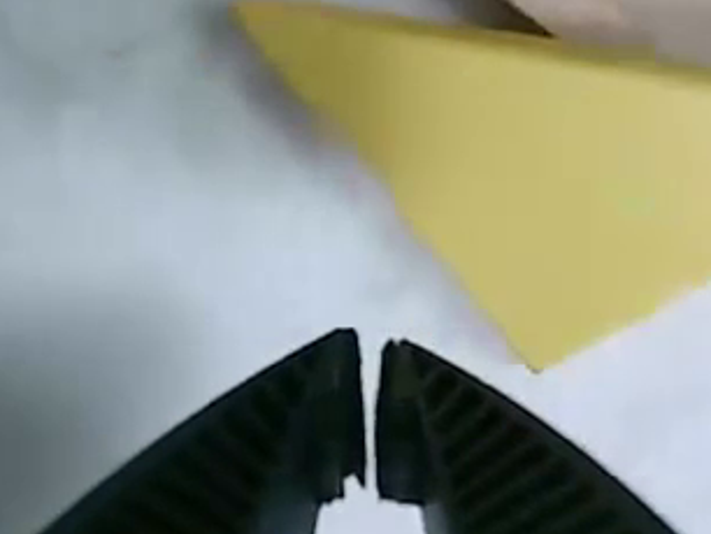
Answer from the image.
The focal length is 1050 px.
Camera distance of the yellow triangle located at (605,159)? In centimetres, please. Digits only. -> 14.8
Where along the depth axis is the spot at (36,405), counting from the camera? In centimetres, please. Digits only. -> 17.6
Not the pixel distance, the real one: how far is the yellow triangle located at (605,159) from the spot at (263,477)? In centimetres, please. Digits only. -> 7.1
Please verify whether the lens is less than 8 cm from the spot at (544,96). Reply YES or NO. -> NO.
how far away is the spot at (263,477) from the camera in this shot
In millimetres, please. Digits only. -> 106
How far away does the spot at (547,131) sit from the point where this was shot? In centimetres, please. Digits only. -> 14.7
